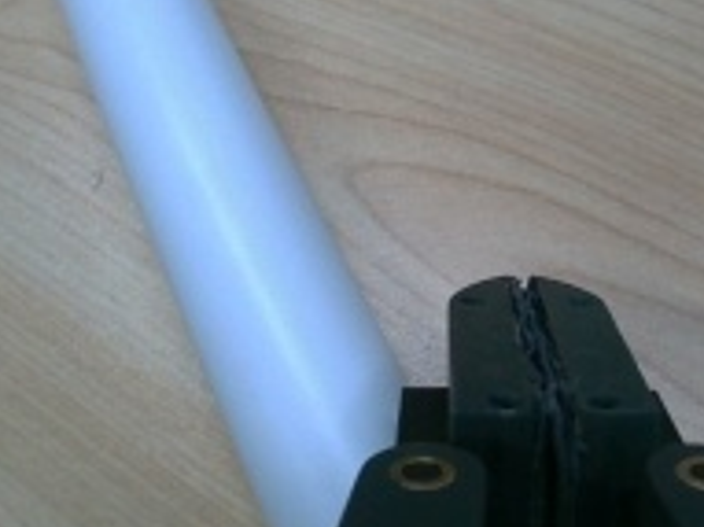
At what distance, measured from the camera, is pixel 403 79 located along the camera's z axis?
149 millimetres

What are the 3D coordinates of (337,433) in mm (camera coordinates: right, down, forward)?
(-1, 20, 93)

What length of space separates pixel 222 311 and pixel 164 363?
1.7 centimetres

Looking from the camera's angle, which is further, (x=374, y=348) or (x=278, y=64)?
(x=278, y=64)

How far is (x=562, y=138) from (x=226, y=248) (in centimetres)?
6.0

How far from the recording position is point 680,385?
11.8cm

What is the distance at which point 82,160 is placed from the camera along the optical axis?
0.504ft

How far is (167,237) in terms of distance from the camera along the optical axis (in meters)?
0.135

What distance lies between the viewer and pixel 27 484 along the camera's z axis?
0.426 ft

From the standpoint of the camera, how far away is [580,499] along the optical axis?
0.073 m

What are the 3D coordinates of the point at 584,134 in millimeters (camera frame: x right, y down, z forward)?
(41, -23, 138)

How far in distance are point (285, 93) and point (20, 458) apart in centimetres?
7.7

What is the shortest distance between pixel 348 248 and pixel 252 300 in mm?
21

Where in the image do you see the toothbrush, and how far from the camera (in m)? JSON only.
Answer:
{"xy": [230, 259], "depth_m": 0.127}

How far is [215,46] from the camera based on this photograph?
147 mm

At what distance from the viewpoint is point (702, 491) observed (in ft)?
0.208

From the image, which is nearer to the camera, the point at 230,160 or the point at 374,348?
the point at 374,348
